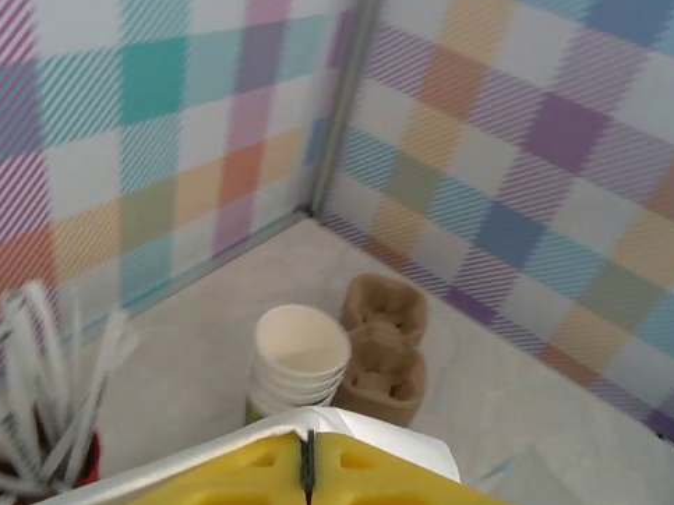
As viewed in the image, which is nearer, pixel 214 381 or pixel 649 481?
pixel 214 381

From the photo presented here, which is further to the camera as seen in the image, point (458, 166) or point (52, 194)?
point (458, 166)

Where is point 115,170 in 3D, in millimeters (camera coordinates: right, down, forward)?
(-247, -91, 595)

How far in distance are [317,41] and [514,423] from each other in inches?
23.36

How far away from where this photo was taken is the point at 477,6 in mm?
760

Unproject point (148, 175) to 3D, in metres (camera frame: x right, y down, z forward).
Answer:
(-0.225, -0.092, 0.642)

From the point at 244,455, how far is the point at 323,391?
43.7 centimetres

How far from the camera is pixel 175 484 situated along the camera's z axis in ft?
0.229

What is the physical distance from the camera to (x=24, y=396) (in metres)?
0.426

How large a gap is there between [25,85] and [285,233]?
518 millimetres

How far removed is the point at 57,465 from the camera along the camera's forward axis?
44.6cm

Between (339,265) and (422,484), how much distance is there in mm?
824

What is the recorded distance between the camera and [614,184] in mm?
754

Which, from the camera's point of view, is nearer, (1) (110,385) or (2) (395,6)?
(1) (110,385)

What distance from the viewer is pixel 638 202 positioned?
0.746m

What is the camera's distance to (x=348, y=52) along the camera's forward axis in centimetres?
86.1

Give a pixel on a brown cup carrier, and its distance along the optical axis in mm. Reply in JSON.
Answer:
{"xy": [385, 339], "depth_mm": 660}

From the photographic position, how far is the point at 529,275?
0.871 m
